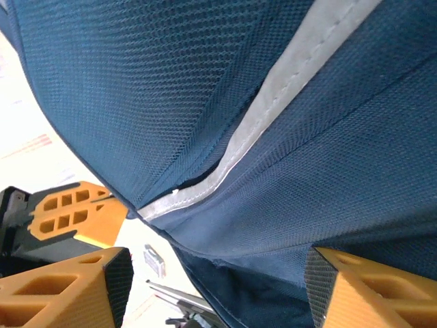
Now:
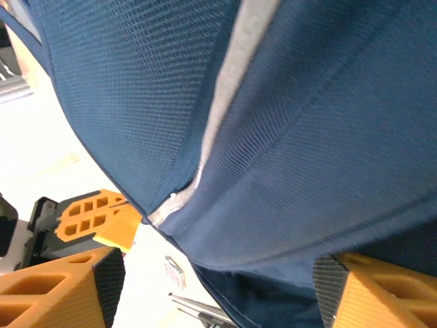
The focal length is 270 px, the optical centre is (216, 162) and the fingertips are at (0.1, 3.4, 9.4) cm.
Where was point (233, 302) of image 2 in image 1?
[224, 302]
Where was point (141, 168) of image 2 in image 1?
[131, 161]
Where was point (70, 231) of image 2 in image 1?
[46, 229]
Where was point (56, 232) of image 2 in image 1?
[29, 229]
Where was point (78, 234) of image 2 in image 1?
[56, 231]
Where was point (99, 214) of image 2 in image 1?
[79, 209]
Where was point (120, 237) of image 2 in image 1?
[104, 235]
